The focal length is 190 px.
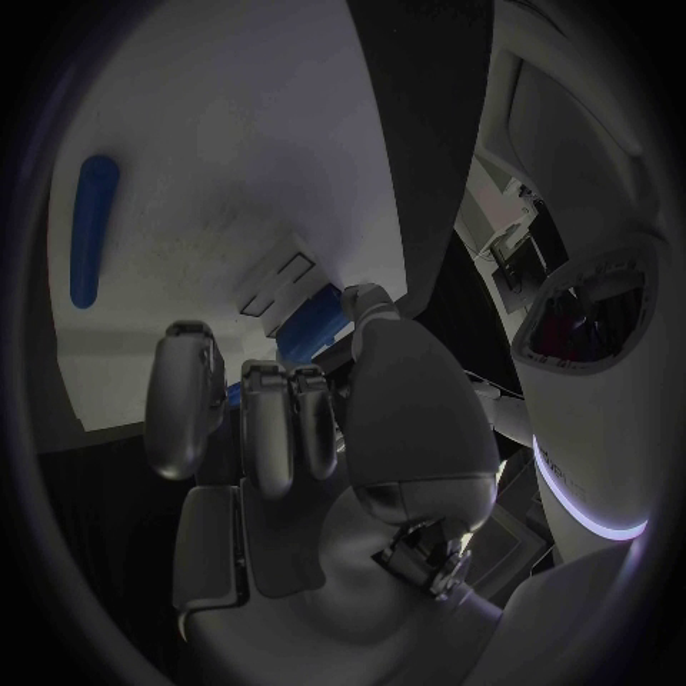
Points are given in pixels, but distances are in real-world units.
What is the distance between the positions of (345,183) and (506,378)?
4.866ft

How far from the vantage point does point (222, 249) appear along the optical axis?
8.8 centimetres

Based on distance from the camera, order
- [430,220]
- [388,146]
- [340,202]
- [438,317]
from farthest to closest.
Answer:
[438,317]
[430,220]
[340,202]
[388,146]

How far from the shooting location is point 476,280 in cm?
112.1

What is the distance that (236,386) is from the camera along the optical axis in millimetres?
273

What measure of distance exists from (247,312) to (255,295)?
15mm

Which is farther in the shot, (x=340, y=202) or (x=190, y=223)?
(x=340, y=202)

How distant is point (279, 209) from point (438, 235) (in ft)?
0.661

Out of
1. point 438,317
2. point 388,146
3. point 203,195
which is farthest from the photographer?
point 438,317

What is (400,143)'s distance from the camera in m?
0.084

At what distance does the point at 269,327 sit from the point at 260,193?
92mm

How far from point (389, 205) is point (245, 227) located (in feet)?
0.331

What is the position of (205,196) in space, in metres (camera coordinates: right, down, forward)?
(-0.056, -0.050, 0.061)

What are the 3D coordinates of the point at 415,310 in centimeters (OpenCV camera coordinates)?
(24.5, -8.1, 58.3)

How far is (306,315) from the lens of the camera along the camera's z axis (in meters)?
0.141

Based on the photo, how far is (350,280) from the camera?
7.67 inches

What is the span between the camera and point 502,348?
1030 millimetres

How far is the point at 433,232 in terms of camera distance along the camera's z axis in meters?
0.196

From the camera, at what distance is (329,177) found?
0.284 feet

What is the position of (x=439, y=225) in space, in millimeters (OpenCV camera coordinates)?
(116, -108, 188)

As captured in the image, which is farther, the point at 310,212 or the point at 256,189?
the point at 310,212

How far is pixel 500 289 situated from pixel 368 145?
1.726m

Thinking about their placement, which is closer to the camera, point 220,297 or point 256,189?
point 256,189
